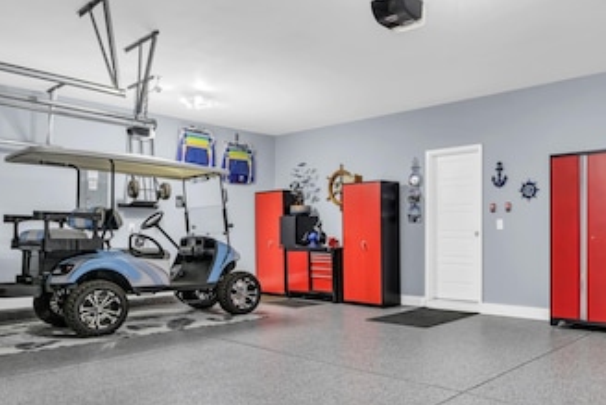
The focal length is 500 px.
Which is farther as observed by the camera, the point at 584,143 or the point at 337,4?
the point at 584,143

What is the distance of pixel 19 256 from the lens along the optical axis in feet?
24.3

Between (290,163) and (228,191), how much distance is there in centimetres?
124

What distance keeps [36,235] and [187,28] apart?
9.29 ft

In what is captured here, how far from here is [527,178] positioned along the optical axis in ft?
19.8

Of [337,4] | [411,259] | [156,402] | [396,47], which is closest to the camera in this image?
[156,402]

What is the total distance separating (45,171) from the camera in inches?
297

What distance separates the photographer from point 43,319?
652cm

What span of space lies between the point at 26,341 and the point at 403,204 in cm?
483

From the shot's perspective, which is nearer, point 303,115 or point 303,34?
point 303,34

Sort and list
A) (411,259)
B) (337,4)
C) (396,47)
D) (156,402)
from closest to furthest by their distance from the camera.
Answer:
(156,402) → (337,4) → (396,47) → (411,259)

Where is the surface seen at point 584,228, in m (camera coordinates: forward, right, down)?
(5.06, 3.12, 0.28)

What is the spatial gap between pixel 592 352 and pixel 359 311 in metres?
3.48

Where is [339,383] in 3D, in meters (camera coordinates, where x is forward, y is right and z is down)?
(3.54, 0.27, 1.28)

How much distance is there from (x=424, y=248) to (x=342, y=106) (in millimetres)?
2432

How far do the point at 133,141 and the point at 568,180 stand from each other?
242 inches

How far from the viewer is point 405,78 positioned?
612cm

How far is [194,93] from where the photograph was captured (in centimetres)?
728

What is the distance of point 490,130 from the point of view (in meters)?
6.51

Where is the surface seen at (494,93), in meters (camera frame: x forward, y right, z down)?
(6.48, 2.59, -1.47)

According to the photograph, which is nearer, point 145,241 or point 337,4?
point 337,4

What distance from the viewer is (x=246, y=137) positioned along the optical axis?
9622 mm

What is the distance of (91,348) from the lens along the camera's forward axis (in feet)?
16.9
